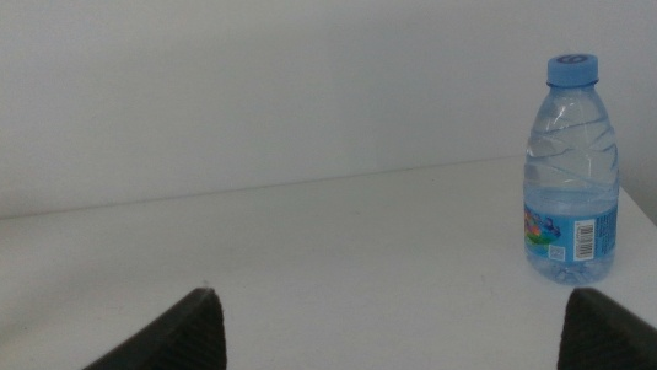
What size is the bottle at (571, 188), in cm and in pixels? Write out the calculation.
Real span ≈ 16.4 cm
Edge pixels: (571, 54), (571, 284)
Span in the image = 284 − 54 = 230 px
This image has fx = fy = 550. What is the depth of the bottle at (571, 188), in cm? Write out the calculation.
Depth = focal length × real span ÷ span in the image = 550 × 16.4 ÷ 230 = 39.2 cm
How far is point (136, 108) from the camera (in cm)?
63.6
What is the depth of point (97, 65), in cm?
61.6
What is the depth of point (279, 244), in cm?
53.2
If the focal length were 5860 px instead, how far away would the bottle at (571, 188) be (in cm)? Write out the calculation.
Depth = focal length × real span ÷ span in the image = 5860 × 16.4 ÷ 230 = 417.8 cm
